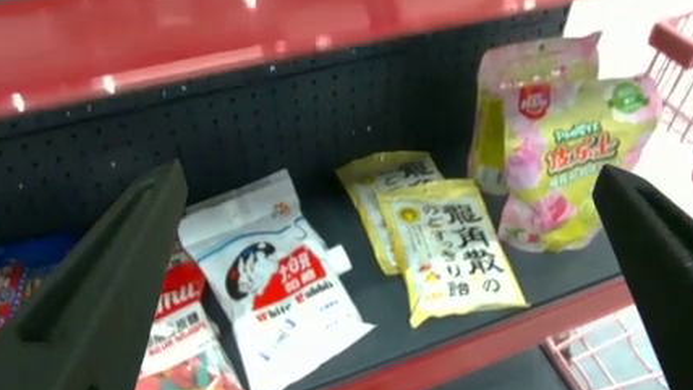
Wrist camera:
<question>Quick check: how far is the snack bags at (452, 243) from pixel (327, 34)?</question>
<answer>410 mm</answer>
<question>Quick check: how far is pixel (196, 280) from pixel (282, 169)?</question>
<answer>202 mm</answer>
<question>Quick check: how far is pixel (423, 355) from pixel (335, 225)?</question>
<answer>193 mm</answer>
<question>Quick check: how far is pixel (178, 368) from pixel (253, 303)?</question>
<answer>92 mm</answer>
